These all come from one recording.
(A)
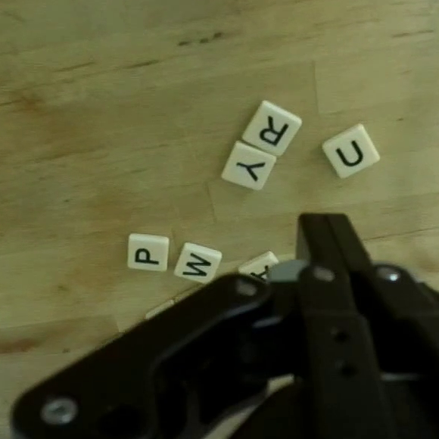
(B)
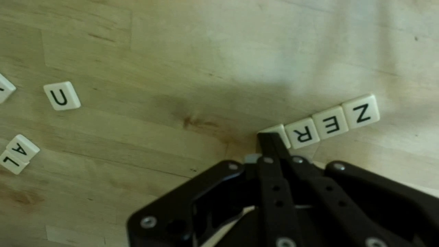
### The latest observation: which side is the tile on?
right

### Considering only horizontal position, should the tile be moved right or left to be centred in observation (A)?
left

